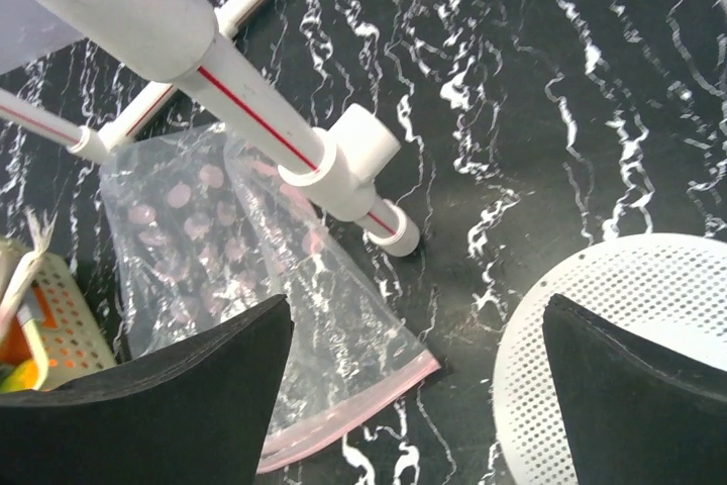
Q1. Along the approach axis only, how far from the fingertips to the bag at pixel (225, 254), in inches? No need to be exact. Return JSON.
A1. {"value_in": 6}

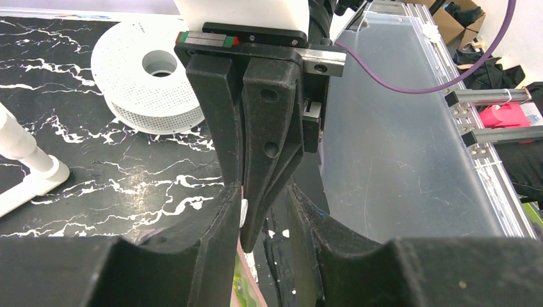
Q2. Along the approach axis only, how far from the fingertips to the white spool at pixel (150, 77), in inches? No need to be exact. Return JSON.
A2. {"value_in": 12}

